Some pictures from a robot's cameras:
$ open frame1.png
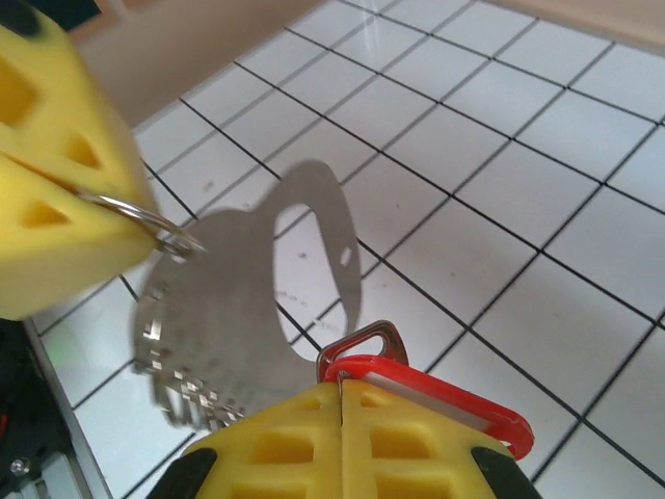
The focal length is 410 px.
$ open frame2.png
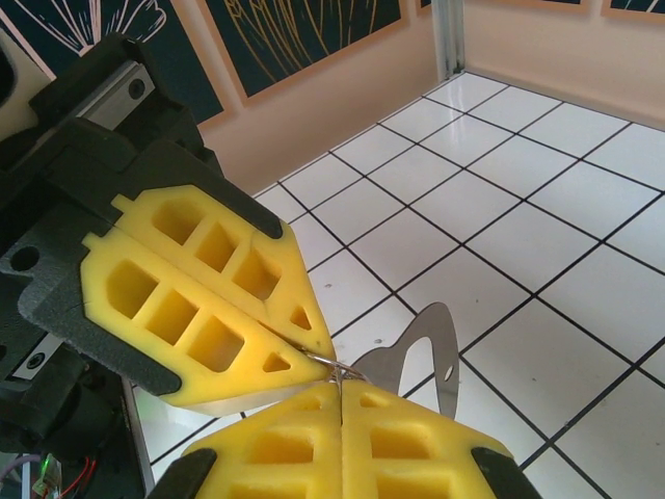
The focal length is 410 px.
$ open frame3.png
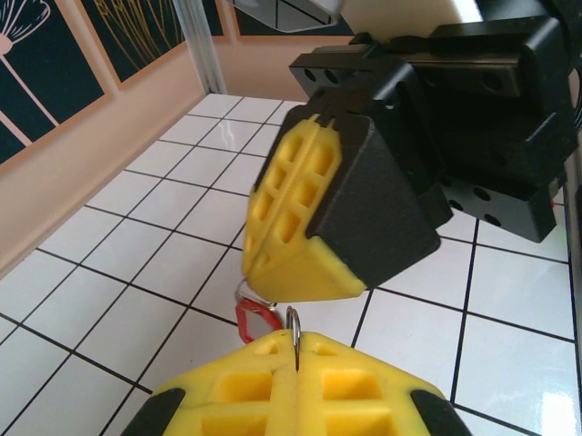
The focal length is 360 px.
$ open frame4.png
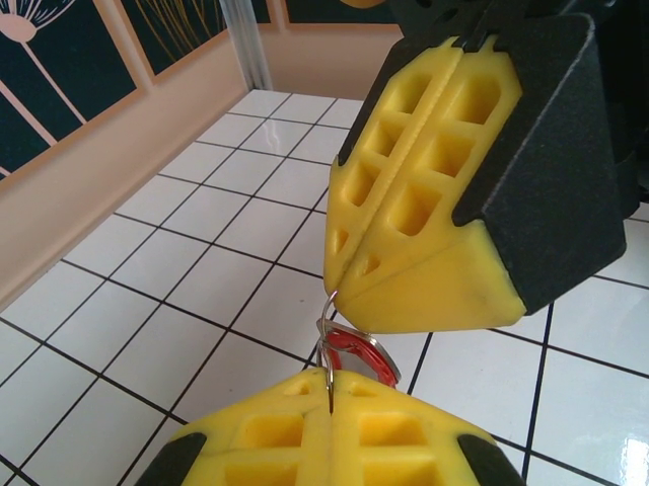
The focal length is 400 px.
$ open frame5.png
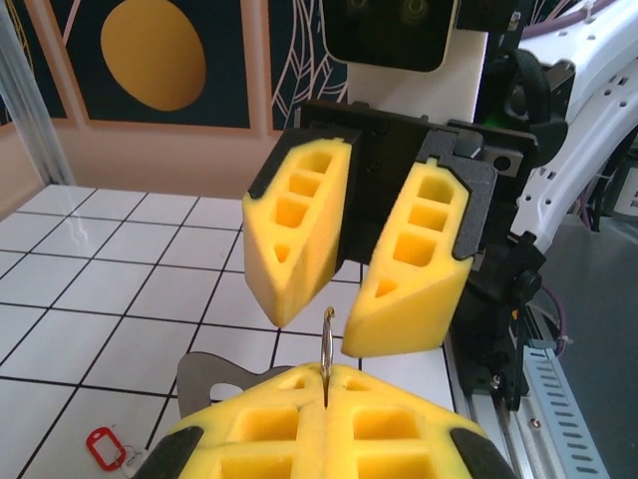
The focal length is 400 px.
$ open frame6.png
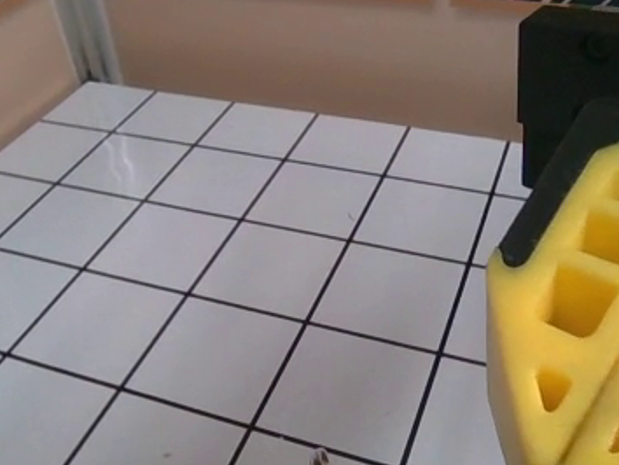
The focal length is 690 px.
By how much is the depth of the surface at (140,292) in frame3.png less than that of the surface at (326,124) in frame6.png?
26.9 cm.

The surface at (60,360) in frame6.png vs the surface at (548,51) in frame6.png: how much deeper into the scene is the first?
34.8 cm.

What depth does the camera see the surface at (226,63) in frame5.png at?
65.3 cm.

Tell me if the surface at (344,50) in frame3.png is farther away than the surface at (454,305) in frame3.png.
No.

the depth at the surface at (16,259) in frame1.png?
6.4 cm.

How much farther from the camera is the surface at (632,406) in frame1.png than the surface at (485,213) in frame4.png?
22.1 cm.

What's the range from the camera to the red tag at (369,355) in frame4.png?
10.3 cm.

